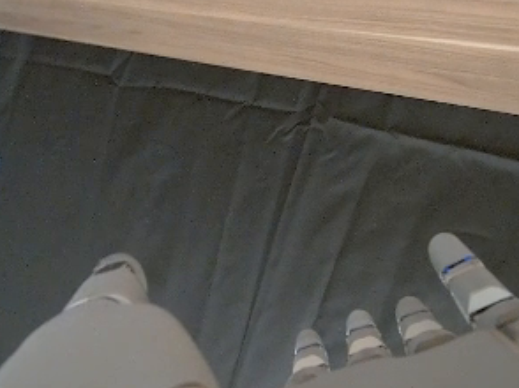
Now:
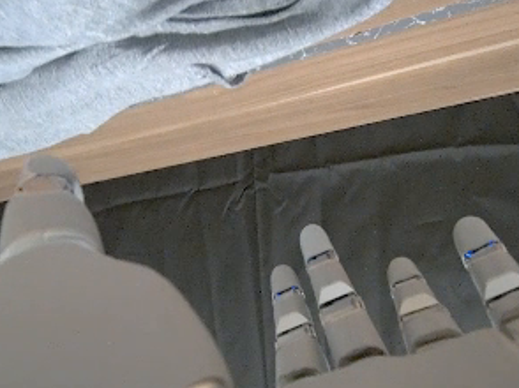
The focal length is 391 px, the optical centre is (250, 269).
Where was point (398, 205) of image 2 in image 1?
[449, 203]
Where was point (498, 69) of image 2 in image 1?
out of view
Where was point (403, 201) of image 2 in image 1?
[456, 202]
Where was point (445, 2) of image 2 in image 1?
out of view
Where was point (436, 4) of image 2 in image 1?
out of view
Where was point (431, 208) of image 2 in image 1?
[482, 221]
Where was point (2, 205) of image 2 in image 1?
[54, 41]
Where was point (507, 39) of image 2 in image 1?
out of view
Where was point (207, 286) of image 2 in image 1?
[227, 206]
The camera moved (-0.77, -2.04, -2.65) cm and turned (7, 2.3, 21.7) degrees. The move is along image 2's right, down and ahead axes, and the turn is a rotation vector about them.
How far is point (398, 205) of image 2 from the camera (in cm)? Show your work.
Match in image 1: (449, 203)
Lens distortion: small, but non-square pixels can throw off triangulation
Estimated depth ~ 57.6 cm
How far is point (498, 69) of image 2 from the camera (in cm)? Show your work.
Match in image 1: out of view, so can't triangulate
Estimated depth ~ 44.3 cm
